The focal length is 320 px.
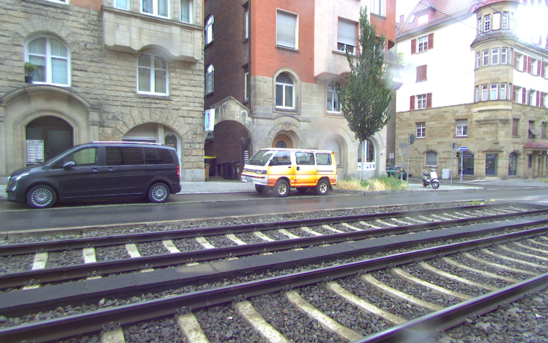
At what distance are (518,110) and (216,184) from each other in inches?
1390

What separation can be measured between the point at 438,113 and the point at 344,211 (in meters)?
32.8

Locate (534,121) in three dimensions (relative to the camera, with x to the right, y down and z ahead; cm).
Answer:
(2898, -532, 3705)

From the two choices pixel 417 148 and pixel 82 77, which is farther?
pixel 417 148

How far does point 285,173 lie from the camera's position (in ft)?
43.9

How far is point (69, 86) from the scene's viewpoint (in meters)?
12.9

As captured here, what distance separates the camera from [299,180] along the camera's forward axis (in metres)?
13.8

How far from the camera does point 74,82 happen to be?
1304 cm

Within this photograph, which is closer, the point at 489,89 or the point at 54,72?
the point at 54,72

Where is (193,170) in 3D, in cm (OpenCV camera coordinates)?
(-403, -5, 1601)

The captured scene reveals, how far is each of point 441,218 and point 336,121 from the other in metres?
12.1

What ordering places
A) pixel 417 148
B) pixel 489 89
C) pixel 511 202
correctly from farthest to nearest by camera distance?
pixel 417 148
pixel 489 89
pixel 511 202

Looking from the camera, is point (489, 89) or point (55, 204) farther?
point (489, 89)

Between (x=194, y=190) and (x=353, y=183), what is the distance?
25.4 ft

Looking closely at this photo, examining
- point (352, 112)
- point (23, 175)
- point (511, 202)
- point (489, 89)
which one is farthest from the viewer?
point (489, 89)

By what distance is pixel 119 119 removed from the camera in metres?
14.0

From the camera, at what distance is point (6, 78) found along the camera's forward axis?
11863mm

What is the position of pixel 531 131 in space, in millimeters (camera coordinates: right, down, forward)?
(28424, -4278, 36828)

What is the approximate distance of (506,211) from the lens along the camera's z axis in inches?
417

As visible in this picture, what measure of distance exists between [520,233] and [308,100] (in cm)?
1378

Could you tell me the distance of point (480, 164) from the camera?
3374cm

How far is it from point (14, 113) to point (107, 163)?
18.9 ft

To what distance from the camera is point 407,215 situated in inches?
388
